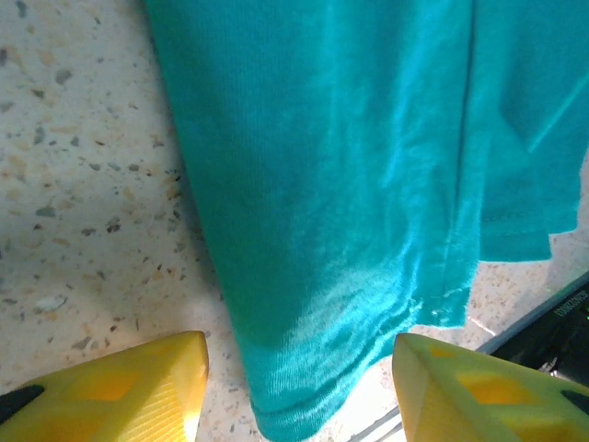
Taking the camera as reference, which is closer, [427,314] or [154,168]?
[154,168]

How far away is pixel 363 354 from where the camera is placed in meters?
0.132

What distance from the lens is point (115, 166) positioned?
7.3cm

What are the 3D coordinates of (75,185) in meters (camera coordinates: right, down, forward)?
(-0.043, -0.007, 0.070)

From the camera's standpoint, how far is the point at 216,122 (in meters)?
0.072

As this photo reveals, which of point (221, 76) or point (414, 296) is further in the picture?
point (414, 296)

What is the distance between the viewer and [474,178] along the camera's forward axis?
0.131 metres

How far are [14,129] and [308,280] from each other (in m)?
0.071

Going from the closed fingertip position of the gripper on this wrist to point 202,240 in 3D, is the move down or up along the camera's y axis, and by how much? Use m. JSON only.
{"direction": "up", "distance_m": 0.029}

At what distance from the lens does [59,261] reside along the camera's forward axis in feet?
0.242

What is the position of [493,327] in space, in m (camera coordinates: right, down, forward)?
(0.125, 0.067, 0.223)

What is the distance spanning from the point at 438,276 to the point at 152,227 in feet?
0.362

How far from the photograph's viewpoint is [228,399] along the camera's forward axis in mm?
118

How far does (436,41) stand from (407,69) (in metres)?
0.016

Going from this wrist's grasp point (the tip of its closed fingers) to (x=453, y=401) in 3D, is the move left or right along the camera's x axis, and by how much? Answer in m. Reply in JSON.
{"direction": "right", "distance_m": 0.026}

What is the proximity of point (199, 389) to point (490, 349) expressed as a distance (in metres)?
0.219

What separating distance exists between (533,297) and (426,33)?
0.219m

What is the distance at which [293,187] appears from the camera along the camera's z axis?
84mm

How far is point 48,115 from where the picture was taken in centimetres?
6.3

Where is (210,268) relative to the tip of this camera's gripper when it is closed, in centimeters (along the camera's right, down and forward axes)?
(-2.3, -2.2, 0.1)

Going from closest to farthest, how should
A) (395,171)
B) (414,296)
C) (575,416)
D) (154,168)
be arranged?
(575,416)
(154,168)
(395,171)
(414,296)

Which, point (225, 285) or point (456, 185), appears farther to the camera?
point (456, 185)

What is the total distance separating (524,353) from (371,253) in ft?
0.712

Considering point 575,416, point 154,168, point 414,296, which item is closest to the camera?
point 575,416

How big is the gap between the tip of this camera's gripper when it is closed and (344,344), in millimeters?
33

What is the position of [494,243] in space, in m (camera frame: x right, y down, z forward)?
(0.085, 0.010, 0.151)

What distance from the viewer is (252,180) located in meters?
0.079
